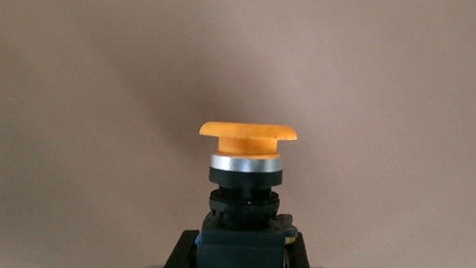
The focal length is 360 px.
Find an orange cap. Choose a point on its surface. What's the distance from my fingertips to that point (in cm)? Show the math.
Where the fingertips would meet: pixel (244, 253), depth ≈ 16.4 cm
Orange cap: pixel (240, 139), depth ≈ 14.7 cm
Ahead = object depth − fingertip depth = 14.7 − 16.4 = -1.7 cm
Right of the fingertips ≈ -0.1 cm
Down from the fingertips ≈ -5.3 cm
Distance = √(ahead² + right² + down²) = √((-1.7)² + (-0.1)² + (-5.3)²) = 5.6 cm
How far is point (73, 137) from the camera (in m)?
0.35
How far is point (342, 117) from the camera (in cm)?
35.2
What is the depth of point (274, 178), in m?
0.15
